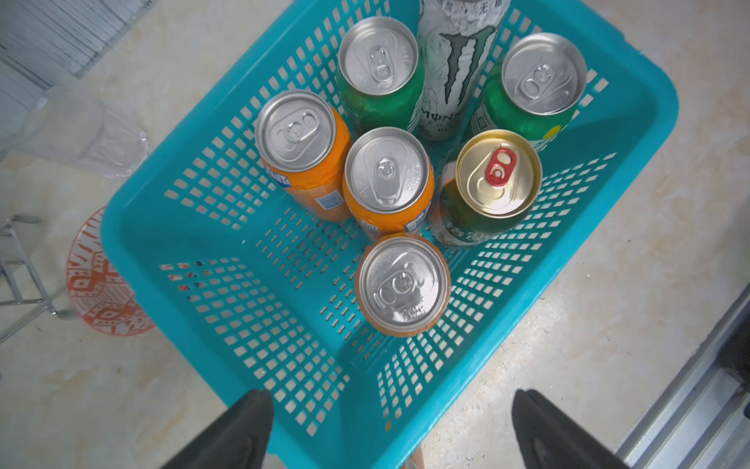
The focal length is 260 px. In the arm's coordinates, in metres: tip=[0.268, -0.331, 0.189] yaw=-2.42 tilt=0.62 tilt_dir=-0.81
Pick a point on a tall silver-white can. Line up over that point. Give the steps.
Tall silver-white can: at (454, 69)
Spot straight below the gripper: (388, 325)
Error right in the picture ≈ 0.049 m
Error up in the picture ≈ 0.178 m
Picture right, in the arm's axes = (cos(yaw), sin(yaw)) = (cos(-2.42), sin(-2.42)) = (-0.751, -0.661)
Picture up, in the arm's axes = (-sin(yaw), cos(yaw)) = (0.661, -0.751)
Move = error right × picture right + error up × picture up = 0.049 × (-0.751, -0.661) + 0.178 × (0.661, -0.751) = (0.081, -0.166) m
Target = tip + move = (0.268, -0.331) + (0.081, -0.166) = (0.349, -0.497) m
Distance to move = √(0.081² + (-0.166)²) = 0.185 m
Lined up already (within 0.02 m)? 0.185 ≥ 0.02, so no
